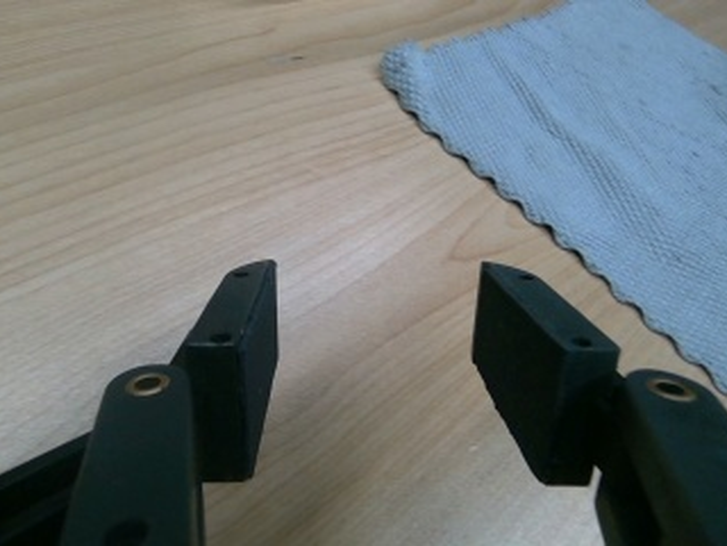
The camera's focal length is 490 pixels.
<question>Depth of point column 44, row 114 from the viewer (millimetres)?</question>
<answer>around 153 millimetres</answer>
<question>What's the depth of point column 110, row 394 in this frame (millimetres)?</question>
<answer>around 63 millimetres</answer>
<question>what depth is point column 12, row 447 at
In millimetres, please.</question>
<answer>around 103 millimetres</answer>
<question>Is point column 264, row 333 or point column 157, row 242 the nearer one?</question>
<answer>point column 264, row 333</answer>
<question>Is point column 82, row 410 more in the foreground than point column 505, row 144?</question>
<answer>yes</answer>
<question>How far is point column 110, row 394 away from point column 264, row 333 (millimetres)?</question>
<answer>around 30 millimetres</answer>
